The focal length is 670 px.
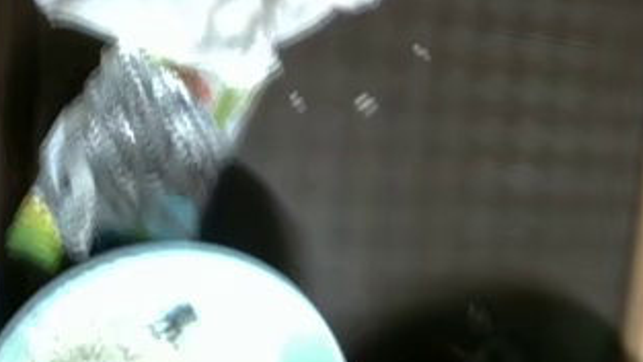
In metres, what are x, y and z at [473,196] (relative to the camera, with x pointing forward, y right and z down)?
(0.288, 0.060, 0.006)

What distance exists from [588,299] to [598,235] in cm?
2.8

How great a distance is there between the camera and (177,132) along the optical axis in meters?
0.222

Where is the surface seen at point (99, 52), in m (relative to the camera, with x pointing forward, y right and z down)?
(0.223, -0.078, -0.045)

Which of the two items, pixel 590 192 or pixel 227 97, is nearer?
pixel 227 97

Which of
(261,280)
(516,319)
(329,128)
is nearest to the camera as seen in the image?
(261,280)

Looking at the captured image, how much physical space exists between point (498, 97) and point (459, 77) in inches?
0.78

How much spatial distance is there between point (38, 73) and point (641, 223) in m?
0.262

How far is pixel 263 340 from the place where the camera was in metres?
0.248

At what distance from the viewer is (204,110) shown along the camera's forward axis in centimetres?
22.3

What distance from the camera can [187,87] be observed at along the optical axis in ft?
0.715

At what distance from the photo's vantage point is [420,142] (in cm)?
27.5

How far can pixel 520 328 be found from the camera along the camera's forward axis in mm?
306

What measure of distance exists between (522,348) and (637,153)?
98 mm

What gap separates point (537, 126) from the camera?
11.57 inches

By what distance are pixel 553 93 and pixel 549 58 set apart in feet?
0.048

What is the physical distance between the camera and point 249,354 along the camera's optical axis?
0.251 metres

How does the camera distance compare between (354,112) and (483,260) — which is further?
(483,260)

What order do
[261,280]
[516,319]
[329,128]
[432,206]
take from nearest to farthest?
1. [261,280]
2. [329,128]
3. [432,206]
4. [516,319]

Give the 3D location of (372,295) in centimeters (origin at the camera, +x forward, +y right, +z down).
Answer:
(27.8, 1.9, 4.5)

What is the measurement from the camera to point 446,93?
276mm

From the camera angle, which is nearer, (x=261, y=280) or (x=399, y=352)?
(x=261, y=280)

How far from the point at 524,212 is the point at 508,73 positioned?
5.9 cm
